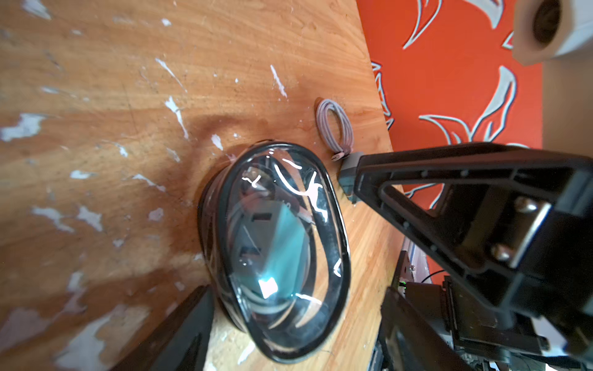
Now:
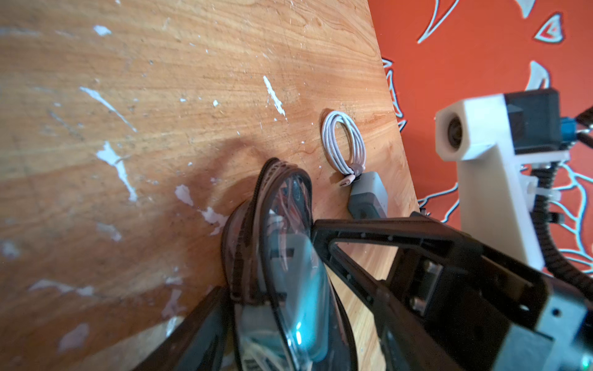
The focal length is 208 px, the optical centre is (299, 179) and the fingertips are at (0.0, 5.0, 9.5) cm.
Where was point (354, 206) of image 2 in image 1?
[343, 178]
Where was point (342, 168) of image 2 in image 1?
[334, 146]
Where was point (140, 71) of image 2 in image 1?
[188, 52]
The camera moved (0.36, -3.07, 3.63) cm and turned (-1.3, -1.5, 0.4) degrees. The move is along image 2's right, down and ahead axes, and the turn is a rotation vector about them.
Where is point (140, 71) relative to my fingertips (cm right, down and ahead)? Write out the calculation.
Match in image 1: (188, 52)
Lens distortion: small
With the camera's turn undone = (188, 52) rotated by (1.3, 1.5, -0.4) degrees = (193, 48)
Shift in x = 193 - 140 = 53 px
Pixels from centre = 193 - 299 = -106 px
Depth = (focal length * move right - pixels from centre * move ahead) / shift = (208 * 0.36 - (-106) * 3.63) / 53 = (74.88 - (-384.78)) / 53 = 459.66 / 53 = 8.7 cm
Right of the camera ≈ -6.7 cm
Down from the camera ≈ -4.2 cm
From the fingertips = (right, down, depth) - fingertips = (-6.7, -4.2, 8.7) - (0.0, 5.0, 9.5) = (-6.7, -9.2, -0.8) cm
Is that point where the fingertips would close? no
